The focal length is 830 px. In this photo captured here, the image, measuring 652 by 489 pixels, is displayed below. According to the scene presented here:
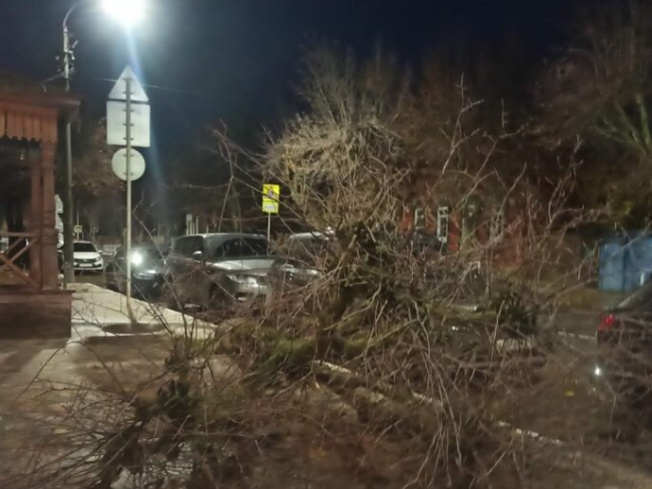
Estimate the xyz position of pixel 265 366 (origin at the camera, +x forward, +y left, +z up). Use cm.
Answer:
(480, 35, -71)

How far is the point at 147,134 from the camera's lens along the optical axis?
1232 centimetres

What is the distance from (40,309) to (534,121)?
15.5 metres

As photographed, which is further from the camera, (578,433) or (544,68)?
(544,68)

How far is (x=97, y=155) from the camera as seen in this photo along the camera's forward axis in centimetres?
3174

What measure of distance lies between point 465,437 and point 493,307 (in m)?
0.89

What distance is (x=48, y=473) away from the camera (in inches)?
179

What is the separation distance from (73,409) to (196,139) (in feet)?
126

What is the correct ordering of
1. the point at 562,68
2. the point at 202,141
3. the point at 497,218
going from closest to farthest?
1. the point at 497,218
2. the point at 562,68
3. the point at 202,141

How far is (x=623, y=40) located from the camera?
777 inches

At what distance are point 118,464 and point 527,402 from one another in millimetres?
2249

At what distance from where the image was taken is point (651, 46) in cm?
1939

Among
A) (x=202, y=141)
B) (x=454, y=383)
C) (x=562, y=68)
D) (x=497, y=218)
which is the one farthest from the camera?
(x=202, y=141)

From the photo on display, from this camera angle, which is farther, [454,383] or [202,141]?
[202,141]

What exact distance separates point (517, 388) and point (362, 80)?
2207cm

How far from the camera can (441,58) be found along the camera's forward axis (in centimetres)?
2534

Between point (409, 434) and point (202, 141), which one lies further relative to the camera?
point (202, 141)

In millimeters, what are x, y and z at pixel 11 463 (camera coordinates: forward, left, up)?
(5314, 2042, -1421)

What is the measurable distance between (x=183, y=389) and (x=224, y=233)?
511 inches

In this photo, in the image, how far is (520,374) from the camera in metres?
4.67

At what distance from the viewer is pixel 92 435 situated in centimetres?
438

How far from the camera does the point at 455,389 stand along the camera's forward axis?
4.40 m

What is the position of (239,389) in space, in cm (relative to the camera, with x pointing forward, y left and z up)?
(457, 48, -80)
